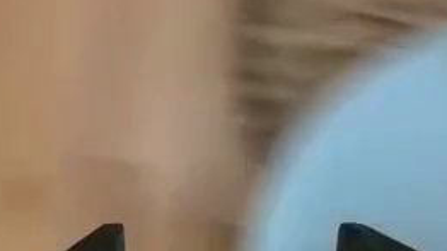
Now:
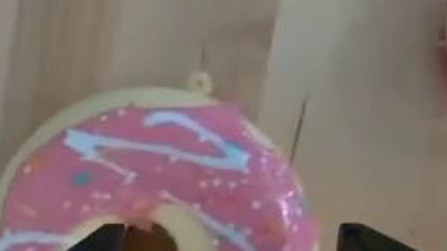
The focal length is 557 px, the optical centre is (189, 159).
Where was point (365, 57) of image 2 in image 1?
out of view
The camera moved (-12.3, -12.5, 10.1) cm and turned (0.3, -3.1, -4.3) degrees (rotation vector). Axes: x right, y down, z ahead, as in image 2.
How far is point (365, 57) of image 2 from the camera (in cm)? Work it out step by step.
Same point in image 1: out of view, so can't triangulate
Estimated depth ≈ 14.3 cm
